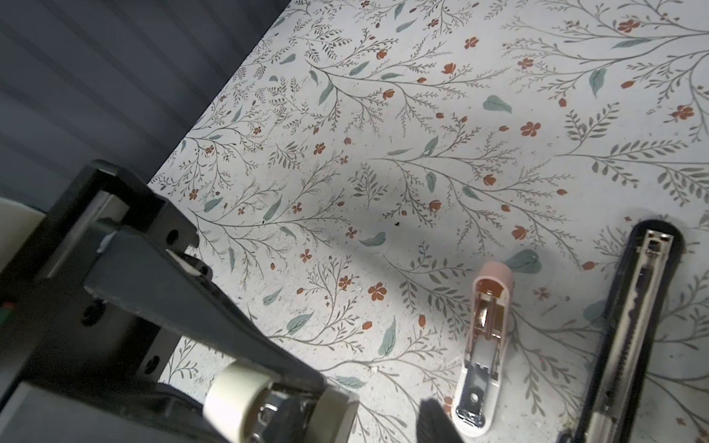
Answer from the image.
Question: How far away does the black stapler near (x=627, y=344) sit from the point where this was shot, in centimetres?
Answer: 19.4 cm.

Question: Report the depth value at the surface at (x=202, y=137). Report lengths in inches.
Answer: 21.8 in.

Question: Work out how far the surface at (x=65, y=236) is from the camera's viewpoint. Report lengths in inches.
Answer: 4.5 in.

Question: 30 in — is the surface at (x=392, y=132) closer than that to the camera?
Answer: Yes.

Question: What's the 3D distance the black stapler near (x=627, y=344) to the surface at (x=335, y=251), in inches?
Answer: 9.4 in.

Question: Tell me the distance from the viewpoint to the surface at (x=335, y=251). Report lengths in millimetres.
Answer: 345 mm.

